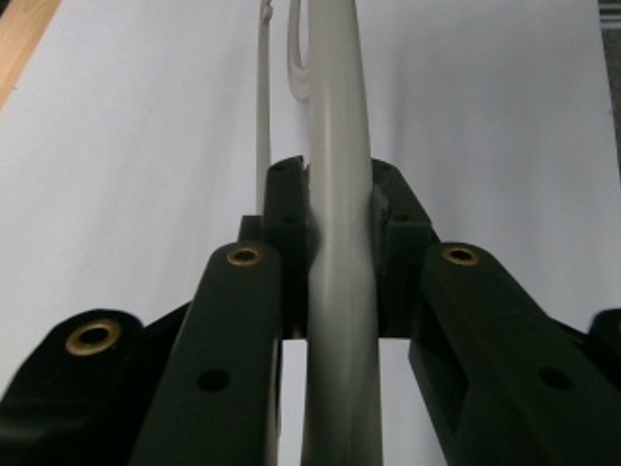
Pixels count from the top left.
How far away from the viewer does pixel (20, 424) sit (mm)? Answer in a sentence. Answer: Along the camera's viewing axis, pixel (20, 424) is 49 mm out.
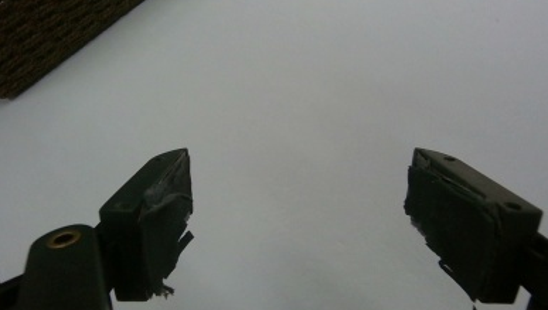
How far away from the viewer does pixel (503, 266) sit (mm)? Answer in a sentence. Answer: Along the camera's viewing axis, pixel (503, 266) is 68 mm out.
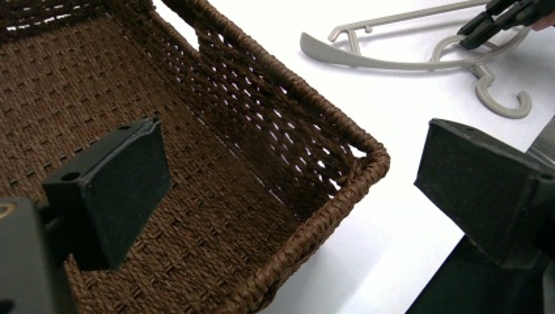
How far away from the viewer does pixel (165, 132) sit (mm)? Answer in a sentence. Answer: Along the camera's viewing axis, pixel (165, 132) is 257 mm out.
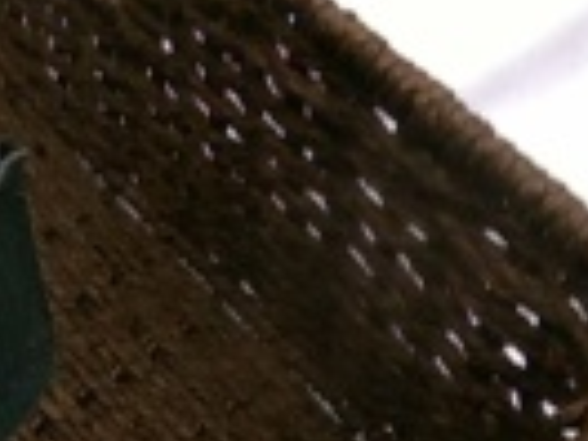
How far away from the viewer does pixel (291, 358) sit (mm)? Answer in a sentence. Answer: Along the camera's viewing axis, pixel (291, 358) is 250 mm out.
